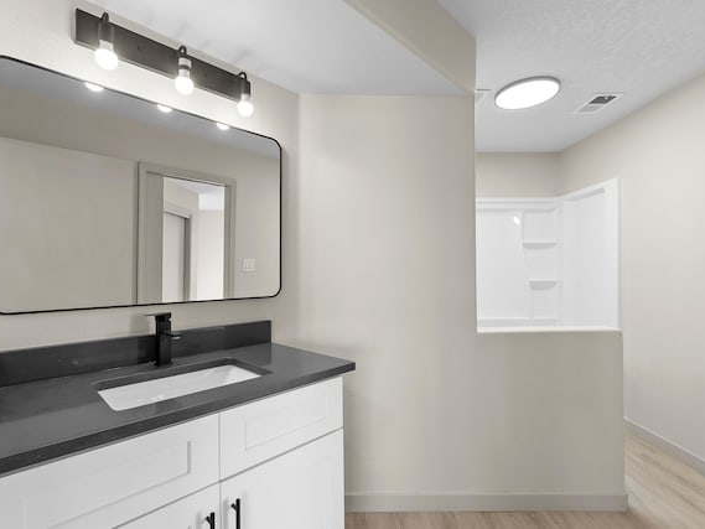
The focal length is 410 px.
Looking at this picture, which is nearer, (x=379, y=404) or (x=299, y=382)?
(x=299, y=382)

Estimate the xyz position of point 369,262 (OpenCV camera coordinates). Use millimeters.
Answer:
(88, -12, 2094)

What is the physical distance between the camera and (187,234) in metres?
1.61

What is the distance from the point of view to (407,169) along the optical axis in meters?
2.11

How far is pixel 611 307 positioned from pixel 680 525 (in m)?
1.71

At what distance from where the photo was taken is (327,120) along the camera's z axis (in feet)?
6.75

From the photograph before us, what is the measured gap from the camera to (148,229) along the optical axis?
1.48 metres

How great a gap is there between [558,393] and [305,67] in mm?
2013

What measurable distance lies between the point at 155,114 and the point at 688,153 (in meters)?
3.01

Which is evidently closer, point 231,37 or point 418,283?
point 231,37

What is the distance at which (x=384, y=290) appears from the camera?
6.91ft

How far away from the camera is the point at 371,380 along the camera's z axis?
2.10 metres

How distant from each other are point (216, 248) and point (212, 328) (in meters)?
0.34

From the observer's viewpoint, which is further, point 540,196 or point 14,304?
point 540,196

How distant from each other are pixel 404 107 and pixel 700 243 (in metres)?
1.97

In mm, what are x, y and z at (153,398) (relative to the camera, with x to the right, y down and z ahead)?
(-681, 456, 1377)

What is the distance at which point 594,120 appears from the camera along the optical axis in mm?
3239

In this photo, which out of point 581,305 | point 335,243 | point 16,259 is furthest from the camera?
point 581,305

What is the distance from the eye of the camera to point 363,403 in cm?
209

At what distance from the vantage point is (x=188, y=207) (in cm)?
162

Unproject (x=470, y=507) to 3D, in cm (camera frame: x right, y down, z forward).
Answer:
(60, 124, 209)

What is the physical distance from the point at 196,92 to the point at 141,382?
1137 millimetres

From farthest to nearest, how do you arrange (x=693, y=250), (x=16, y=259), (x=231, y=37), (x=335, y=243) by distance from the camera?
1. (x=693, y=250)
2. (x=335, y=243)
3. (x=231, y=37)
4. (x=16, y=259)
